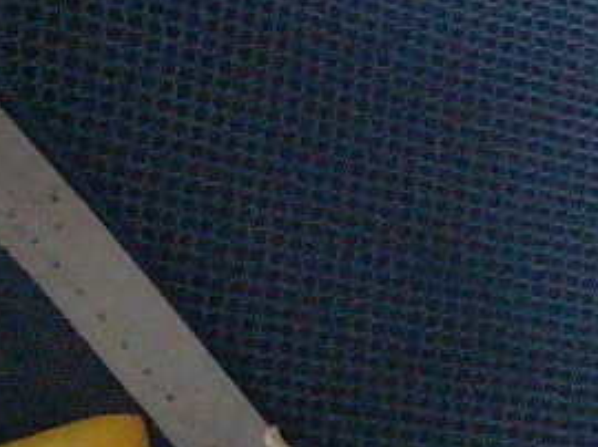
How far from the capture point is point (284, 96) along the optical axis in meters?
0.102

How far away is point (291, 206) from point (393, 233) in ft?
0.043

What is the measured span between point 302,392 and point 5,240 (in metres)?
0.036

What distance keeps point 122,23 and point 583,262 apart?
6.5 cm

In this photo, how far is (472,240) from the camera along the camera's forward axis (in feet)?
0.350

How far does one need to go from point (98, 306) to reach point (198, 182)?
1.7 cm

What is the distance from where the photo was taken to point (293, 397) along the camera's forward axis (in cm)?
9.9

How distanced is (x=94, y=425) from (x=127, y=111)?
0.109 feet

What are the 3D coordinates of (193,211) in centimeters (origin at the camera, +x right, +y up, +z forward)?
(-1.1, 0.2, 9.8)

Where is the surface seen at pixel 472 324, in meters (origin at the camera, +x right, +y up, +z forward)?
(0.021, -0.012, 0.106)

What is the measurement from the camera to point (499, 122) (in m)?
0.110

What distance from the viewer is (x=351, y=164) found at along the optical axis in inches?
4.07

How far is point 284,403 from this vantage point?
0.100 m

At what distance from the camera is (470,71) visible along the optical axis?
0.109 metres

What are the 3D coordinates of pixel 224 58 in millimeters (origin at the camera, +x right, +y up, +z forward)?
(-8, 19, 100)

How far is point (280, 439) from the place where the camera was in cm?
9.9

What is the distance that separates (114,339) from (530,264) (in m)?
0.051

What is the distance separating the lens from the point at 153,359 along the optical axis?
9.7cm
